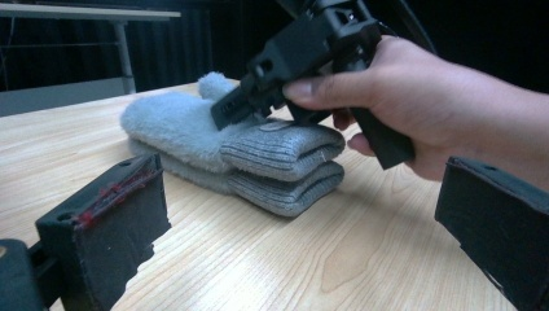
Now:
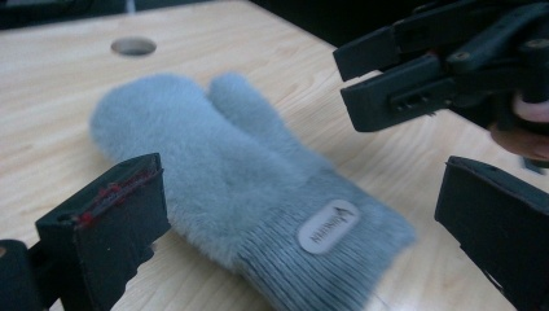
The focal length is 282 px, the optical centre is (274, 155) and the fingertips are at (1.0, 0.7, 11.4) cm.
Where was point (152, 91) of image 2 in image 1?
[163, 95]
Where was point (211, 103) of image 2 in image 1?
[203, 97]
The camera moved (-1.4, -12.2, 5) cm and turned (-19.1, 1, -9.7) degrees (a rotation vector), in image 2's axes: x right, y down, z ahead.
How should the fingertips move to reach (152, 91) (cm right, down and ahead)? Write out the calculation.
In image 1: (163, 95)
Lens distortion: small
Without the rotation = (163, 95) rotated by (19.1, -1, 9.7) degrees = (162, -39)
Parallax in y = -39 − 91 = -130 px
Pixels from centre = -39 − 155 = -194 px
Depth = (focal length × move down − pixels from centre × move ahead) / parallax = (282 × (-12.2) − (-194) × 5) / (-130) = (-3440.4 − (-970)) / (-130) = -2470.4 / (-130) = 19.0 cm
Right of the camera = (x − centre x) × depth / focal length = (152 − 274) × 19.0 / 282 = -8.2 cm
Down from the camera = (y − centre y) × depth / focal length = (91 − 155) × 19.0 / 282 = -4.3 cm
From the fingertips = (right, down, depth) − fingertips = (-8.2, -4.3, 19.0) − (1.0, 0.7, 11.4) = (-9.2, -5.0, 7.6) cm
Between the fingers? no
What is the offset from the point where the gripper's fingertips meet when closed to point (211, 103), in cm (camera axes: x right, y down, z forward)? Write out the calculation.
In image 1: (203, 97)
Lens distortion: small
Without the rotation = (203, 97) rotated by (19.1, -1, 9.7) degrees = (208, -27)
Parallax in y = -27 − 103 = -130 px
Pixels from centre = -27 − 155 = -182 px
Depth = (focal length × move down − pixels from centre × move ahead) / parallax = (282 × (-12.2) − (-182) × 5) / (-130) = (-3440.4 − (-910)) / (-130) = -2530.4 / (-130) = 19.5 cm
Right of the camera = (x − centre x) × depth / focal length = (211 − 274) × 19.5 / 282 = -4.4 cm
Down from the camera = (y − centre y) × depth / focal length = (103 − 155) × 19.5 / 282 = -3.6 cm
From the fingertips = (right, down, depth) − fingertips = (-4.4, -3.6, 19.5) − (1.0, 0.7, 11.4) = (-5.4, -4.3, 8.1) cm
Between the fingers? no
